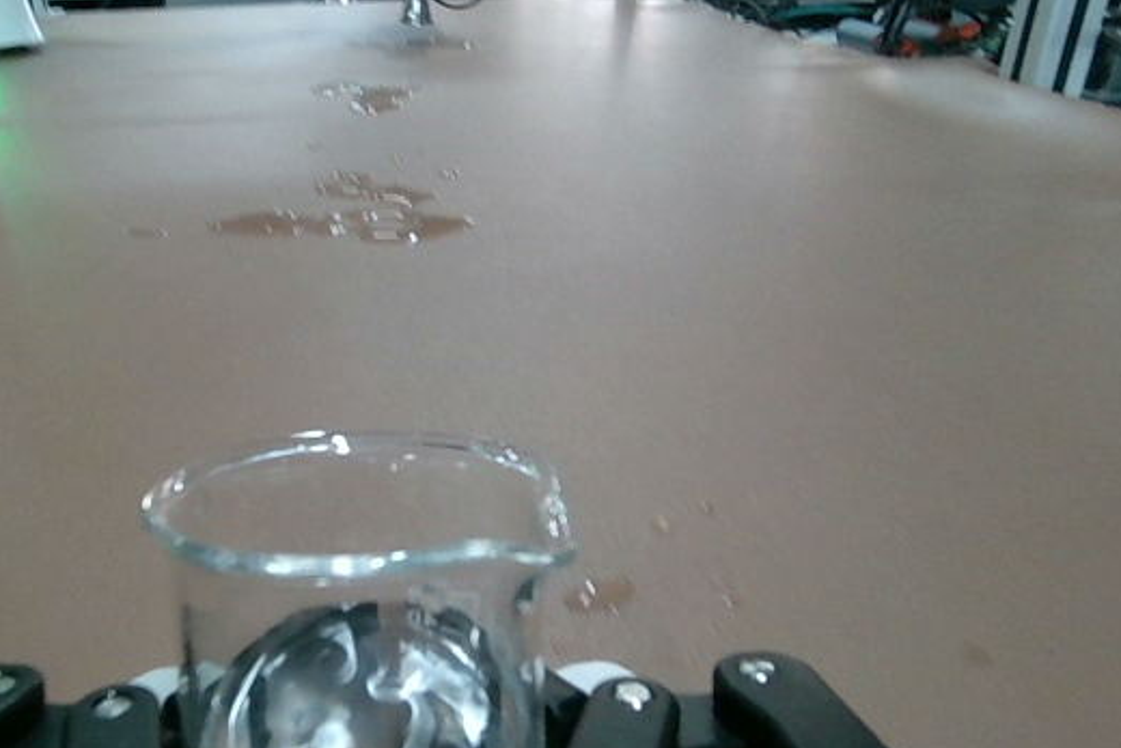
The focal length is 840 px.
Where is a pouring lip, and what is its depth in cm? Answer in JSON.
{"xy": [555, 550], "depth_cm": 18.2}
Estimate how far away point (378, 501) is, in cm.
20.2
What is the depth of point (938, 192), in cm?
43.1
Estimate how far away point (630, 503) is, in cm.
20.8
